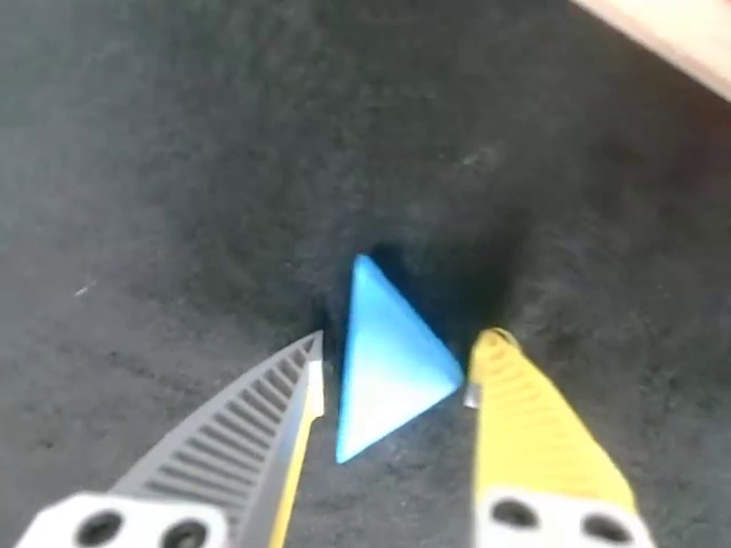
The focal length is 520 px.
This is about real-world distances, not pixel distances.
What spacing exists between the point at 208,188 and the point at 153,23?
3.6cm

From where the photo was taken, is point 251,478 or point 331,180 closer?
point 251,478

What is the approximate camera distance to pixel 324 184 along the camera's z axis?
0.398ft

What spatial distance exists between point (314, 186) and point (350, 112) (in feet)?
0.061

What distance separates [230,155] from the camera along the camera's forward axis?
11.9 centimetres

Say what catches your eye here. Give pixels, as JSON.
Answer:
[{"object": "small blue triangle", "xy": [390, 364]}, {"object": "tray", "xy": [674, 35]}]

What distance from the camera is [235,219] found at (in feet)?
0.410

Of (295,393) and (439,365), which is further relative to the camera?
(439,365)

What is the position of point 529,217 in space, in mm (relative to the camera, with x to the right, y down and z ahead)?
(42, -12, 123)

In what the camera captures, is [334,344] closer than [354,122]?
No

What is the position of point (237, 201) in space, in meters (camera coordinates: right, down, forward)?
(-0.028, -0.016, 0.123)

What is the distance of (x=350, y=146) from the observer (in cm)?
11.7

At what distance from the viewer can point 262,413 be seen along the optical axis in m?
0.097

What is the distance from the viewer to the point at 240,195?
123mm

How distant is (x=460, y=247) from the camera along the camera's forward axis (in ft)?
0.417

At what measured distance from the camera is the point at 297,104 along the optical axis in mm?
114

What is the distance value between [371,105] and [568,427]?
0.249 ft

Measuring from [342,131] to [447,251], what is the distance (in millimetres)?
39
